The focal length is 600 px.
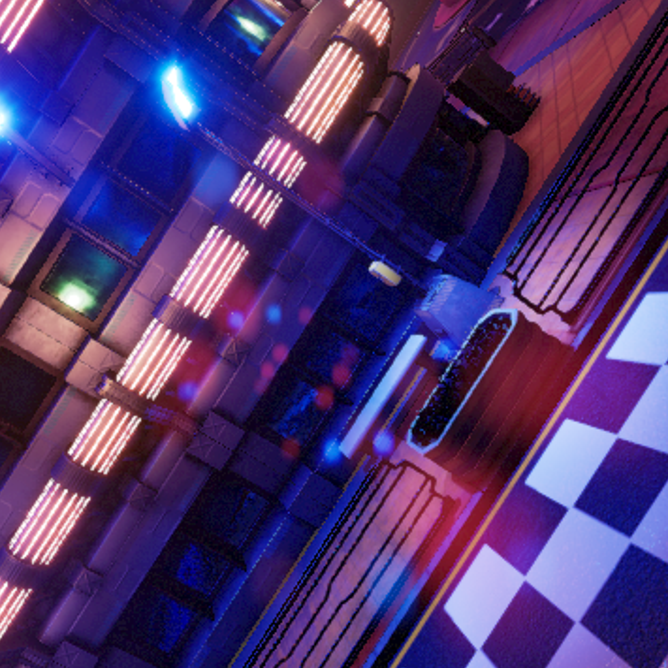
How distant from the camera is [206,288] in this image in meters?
10.0

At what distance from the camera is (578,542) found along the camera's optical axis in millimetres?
6144

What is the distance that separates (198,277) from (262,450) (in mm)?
3726

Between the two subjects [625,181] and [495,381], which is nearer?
[495,381]

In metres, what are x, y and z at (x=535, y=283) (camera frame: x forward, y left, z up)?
(9.86, -3.17, 0.77)

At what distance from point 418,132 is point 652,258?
17.7 feet

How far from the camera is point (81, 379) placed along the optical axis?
10.3m

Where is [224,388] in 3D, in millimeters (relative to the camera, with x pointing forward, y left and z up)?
(10976, 2045, -1041)

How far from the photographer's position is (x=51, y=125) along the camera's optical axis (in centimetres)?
1009

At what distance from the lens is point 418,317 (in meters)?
11.8

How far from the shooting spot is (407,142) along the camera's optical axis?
11.7 metres

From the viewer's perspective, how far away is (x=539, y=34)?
19223 mm

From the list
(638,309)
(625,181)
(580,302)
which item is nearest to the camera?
(638,309)

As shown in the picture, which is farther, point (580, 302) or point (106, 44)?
point (106, 44)

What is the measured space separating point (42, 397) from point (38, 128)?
473 cm

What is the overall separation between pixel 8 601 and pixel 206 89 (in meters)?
9.28

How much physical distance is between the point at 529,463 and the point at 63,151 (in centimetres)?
885

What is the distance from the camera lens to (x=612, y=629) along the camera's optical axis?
17.2 ft

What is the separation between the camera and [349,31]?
35.5 ft

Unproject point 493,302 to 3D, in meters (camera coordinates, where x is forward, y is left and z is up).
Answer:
(10.42, -2.67, 0.50)

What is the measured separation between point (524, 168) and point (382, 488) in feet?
24.2

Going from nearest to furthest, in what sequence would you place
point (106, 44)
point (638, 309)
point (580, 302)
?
point (638, 309), point (580, 302), point (106, 44)

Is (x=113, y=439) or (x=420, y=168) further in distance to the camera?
(x=420, y=168)
